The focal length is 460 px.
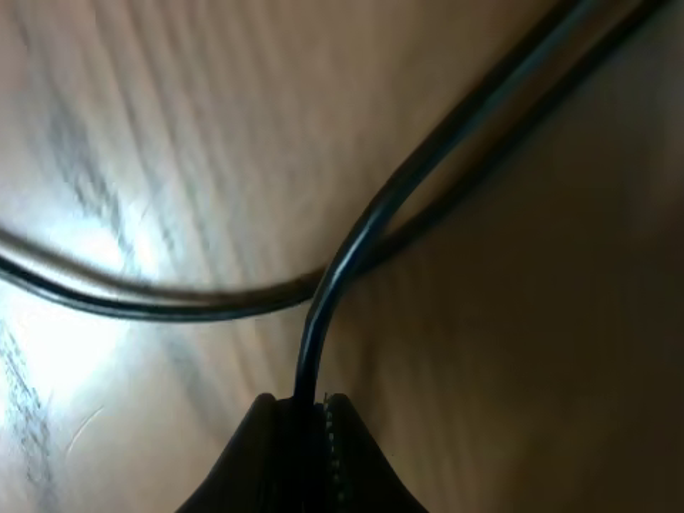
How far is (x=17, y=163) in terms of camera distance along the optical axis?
0.349 ft

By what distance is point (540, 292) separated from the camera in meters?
0.130

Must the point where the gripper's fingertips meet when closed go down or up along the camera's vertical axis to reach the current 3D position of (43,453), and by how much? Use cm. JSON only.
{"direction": "down", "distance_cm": 2.2}

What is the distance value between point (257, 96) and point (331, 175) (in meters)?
0.026

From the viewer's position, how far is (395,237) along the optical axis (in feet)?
0.399

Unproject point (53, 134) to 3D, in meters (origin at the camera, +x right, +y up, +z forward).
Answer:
(-0.070, 0.030, 0.106)

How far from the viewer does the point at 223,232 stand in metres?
0.117

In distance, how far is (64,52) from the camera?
103 millimetres

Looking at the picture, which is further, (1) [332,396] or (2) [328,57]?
(2) [328,57]

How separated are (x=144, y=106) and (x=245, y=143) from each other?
0.026m

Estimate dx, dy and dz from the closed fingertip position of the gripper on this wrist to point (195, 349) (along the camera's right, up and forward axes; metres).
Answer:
(-0.031, 0.009, 0.028)

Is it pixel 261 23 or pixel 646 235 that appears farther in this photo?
pixel 646 235

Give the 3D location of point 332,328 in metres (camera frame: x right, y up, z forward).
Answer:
(-0.003, -0.019, 0.125)

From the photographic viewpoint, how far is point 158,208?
0.372 feet

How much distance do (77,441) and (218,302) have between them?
0.190ft

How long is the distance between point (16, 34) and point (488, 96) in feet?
0.370

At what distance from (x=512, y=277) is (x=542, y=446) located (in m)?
0.055

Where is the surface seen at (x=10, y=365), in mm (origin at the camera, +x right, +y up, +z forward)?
(-89, -29, 117)

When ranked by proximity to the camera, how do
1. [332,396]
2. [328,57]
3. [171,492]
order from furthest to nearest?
[171,492]
[328,57]
[332,396]

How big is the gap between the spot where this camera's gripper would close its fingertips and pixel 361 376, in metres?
0.037

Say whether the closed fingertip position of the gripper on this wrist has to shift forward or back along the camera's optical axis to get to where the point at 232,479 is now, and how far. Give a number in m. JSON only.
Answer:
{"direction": "back", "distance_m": 0.034}

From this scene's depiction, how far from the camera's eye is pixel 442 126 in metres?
0.118

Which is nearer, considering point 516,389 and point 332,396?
point 332,396

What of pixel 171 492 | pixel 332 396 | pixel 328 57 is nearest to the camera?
pixel 332 396

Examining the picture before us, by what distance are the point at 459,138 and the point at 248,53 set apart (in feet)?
0.182

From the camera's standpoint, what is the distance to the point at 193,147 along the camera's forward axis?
111 millimetres

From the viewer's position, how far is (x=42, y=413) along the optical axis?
0.397 ft
